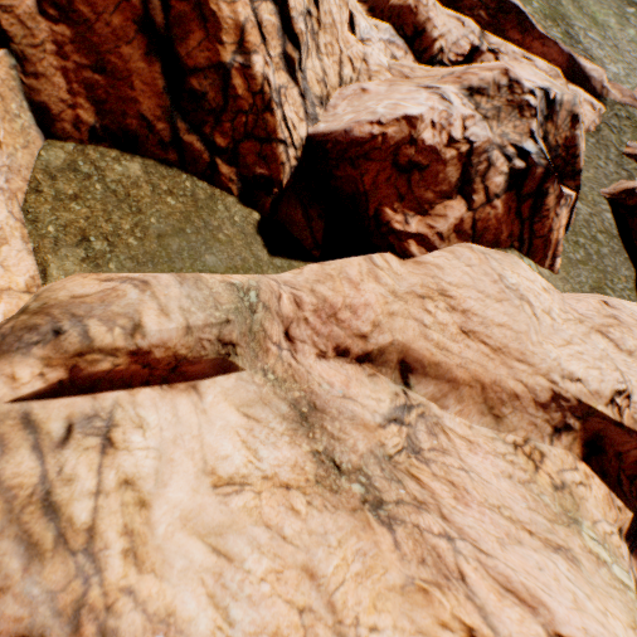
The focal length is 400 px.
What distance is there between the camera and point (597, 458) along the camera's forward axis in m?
14.5

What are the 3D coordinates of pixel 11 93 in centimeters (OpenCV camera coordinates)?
(-968, -708, 1143)

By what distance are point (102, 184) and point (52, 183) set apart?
58.5 inches

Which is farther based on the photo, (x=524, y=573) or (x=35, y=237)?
(x=35, y=237)

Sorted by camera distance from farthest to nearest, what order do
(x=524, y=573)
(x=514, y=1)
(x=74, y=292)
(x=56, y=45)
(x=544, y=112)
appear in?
(x=514, y=1), (x=544, y=112), (x=56, y=45), (x=74, y=292), (x=524, y=573)

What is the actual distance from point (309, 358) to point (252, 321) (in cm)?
219

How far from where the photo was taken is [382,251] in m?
16.7

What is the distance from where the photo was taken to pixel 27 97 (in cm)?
1186

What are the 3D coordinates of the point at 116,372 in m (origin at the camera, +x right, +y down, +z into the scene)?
(-4.73, 1.23, 9.13)

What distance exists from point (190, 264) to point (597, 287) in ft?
72.6

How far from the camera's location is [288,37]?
587 inches

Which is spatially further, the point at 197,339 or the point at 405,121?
the point at 405,121

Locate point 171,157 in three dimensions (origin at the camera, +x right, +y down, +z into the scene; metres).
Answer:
(-5.41, -5.90, 13.97)

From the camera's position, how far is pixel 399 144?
1481cm

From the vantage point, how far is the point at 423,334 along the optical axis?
13.9 metres

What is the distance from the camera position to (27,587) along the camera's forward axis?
659 centimetres

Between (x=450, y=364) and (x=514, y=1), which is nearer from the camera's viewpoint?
(x=450, y=364)

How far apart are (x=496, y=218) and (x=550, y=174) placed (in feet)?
10.1

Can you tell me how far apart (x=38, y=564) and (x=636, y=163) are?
41.4 metres

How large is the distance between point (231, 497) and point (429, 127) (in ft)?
46.7

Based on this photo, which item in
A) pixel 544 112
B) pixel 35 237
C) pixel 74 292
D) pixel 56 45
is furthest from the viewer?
pixel 544 112

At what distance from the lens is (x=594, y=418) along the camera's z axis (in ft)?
47.4

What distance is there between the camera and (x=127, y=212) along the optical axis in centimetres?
1265
